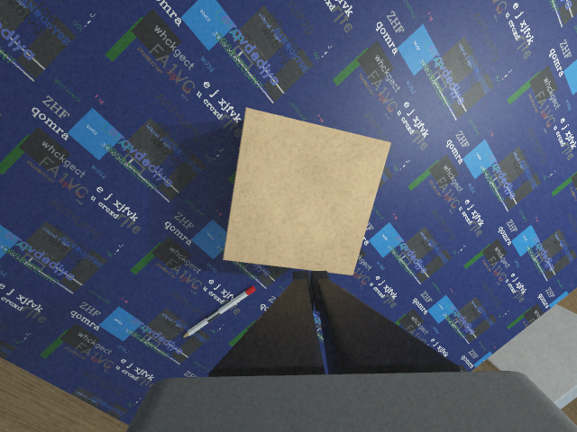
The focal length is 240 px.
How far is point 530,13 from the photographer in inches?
11.53

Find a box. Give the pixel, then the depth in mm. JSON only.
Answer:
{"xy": [302, 194], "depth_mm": 233}

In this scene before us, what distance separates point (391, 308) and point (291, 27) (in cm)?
40.1

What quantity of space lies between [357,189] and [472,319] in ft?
1.174

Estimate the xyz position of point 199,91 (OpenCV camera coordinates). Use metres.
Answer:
(-0.097, -0.136, 0.263)

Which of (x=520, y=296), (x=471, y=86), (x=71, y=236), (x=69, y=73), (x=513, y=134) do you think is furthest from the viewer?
(x=520, y=296)

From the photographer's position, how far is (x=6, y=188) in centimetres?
26.0

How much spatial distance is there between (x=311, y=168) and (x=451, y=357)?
44.2 centimetres

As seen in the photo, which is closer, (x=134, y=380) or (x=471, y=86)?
(x=471, y=86)

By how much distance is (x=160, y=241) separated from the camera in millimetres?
298

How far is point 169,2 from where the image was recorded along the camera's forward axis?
0.785ft

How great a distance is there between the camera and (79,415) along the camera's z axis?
108.3cm

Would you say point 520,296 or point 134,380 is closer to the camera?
point 134,380

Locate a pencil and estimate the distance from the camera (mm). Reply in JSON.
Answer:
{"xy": [220, 311], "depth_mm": 326}

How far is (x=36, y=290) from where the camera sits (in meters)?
0.292

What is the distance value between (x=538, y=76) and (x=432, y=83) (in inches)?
5.98

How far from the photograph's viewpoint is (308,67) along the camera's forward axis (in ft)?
0.894

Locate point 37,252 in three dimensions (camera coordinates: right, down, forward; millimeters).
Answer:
(-293, 43, 281)

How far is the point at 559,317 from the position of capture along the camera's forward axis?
1194 millimetres
